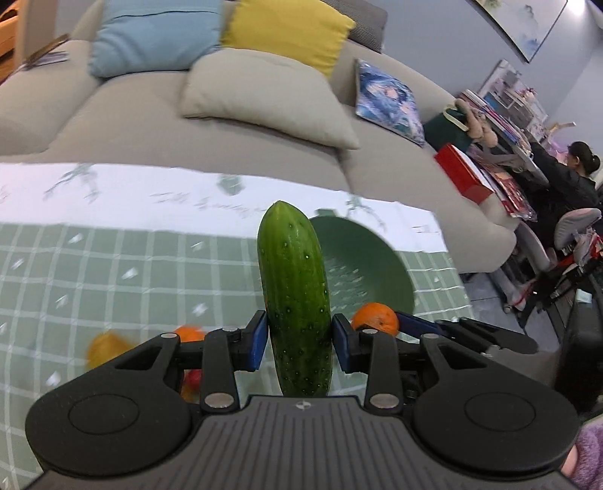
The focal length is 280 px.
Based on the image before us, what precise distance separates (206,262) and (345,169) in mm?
482

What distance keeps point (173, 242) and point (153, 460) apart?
0.369m

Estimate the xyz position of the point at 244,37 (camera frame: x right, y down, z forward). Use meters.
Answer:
(-0.194, -0.719, 0.725)

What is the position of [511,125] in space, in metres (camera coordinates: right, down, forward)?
(1.141, -0.690, 1.100)

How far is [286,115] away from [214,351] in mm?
616

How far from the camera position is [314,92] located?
0.672 meters

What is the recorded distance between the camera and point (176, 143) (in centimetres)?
49.1

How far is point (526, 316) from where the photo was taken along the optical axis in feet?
4.360

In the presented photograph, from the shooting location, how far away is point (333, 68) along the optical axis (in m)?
0.943

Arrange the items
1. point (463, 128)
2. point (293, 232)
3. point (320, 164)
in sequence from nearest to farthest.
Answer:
point (293, 232) < point (320, 164) < point (463, 128)

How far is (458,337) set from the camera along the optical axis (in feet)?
0.653

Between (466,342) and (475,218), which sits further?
(475,218)

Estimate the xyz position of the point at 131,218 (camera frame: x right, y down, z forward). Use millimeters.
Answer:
(-254, -49, 360)

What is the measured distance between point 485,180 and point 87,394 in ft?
4.217

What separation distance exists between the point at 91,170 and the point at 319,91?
610 millimetres

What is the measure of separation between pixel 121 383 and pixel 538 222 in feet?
5.993

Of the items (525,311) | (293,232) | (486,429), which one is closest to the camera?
(486,429)

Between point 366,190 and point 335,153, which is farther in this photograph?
point 335,153

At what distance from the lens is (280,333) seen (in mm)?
130

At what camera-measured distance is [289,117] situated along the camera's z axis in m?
0.598

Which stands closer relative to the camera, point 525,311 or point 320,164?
point 320,164

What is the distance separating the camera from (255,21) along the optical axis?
0.702m

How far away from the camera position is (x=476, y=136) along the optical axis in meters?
1.001
